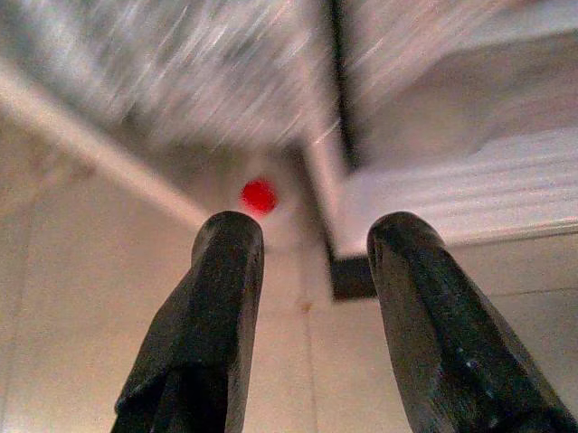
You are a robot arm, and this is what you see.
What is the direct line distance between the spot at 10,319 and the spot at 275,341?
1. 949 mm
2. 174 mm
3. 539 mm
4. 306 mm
3.
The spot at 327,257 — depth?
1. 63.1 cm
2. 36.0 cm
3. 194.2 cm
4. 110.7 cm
1.
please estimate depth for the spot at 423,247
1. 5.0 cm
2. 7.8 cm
2.
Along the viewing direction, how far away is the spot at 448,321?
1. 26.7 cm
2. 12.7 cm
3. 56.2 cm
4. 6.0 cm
4.
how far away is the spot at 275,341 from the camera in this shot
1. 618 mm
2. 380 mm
1.
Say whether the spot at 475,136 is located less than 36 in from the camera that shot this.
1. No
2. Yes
2.
